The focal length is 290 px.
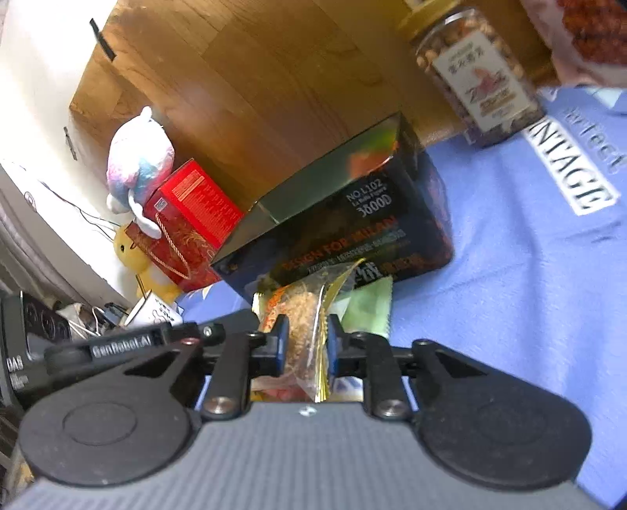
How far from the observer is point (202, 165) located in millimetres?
507

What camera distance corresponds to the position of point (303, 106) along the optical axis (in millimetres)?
380

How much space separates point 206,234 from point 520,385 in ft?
1.493

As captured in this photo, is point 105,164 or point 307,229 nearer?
point 307,229

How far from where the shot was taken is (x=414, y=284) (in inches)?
7.70

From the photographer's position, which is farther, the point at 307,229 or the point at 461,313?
the point at 307,229

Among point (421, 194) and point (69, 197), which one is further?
point (69, 197)

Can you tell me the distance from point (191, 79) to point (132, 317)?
1.416 feet

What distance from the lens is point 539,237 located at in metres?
0.130

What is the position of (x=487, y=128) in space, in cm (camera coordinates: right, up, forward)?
(18.2, 12.3, 23.1)

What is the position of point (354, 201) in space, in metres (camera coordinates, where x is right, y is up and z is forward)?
(0.031, 0.031, 0.177)

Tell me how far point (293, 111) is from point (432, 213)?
11.70 inches

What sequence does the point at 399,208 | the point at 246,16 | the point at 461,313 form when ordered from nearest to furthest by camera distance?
1. the point at 461,313
2. the point at 399,208
3. the point at 246,16

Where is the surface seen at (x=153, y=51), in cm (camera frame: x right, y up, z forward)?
(-25.3, 33.3, 35.3)

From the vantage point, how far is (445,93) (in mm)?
239

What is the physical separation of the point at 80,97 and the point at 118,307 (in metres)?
0.595

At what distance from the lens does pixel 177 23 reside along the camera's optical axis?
1.012 feet

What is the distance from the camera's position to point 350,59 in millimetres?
312

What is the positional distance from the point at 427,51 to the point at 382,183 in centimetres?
17.5

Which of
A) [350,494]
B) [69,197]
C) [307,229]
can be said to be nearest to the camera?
[350,494]

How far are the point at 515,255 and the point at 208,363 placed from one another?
0.169 meters

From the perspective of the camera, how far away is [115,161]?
380 millimetres

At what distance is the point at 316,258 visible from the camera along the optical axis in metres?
0.220
